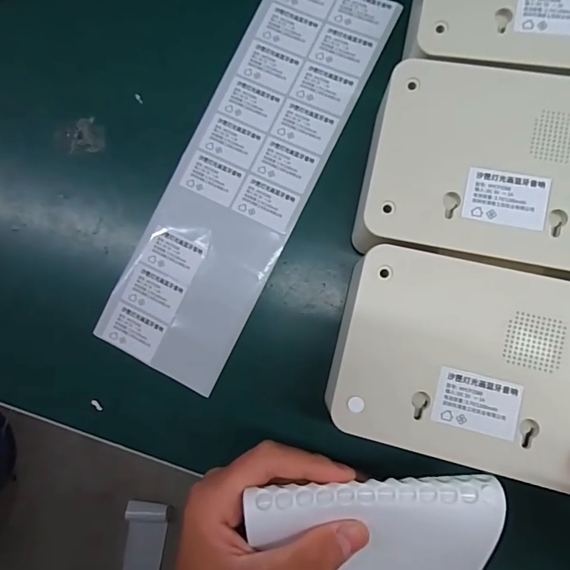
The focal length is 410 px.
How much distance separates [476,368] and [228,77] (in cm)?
25.2

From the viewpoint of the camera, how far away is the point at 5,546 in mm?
942

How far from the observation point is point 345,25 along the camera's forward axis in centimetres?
29.8

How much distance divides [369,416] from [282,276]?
109 millimetres

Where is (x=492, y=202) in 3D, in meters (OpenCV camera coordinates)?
(0.109, -0.044, 0.227)

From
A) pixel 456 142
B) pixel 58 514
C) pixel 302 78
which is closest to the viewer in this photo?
pixel 456 142

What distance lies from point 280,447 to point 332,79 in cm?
24.6

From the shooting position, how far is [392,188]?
232 mm

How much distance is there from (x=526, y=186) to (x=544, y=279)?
1.95 inches

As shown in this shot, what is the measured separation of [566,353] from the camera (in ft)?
0.716

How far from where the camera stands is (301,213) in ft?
0.943

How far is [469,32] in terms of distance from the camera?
0.237 m

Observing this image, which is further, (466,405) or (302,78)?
(302,78)

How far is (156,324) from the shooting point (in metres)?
0.283

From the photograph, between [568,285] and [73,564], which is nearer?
[568,285]

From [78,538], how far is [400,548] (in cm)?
111.7

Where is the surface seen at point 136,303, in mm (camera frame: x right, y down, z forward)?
(-105, 13, 285)

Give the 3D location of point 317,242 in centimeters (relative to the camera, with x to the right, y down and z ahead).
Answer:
(2.2, -3.0, 28.8)

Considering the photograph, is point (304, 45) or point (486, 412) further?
point (304, 45)

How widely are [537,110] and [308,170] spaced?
133mm

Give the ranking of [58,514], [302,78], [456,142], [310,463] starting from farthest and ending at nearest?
[58,514] > [302,78] > [456,142] > [310,463]

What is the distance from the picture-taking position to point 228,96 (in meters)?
0.298

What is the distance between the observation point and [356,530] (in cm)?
20.8
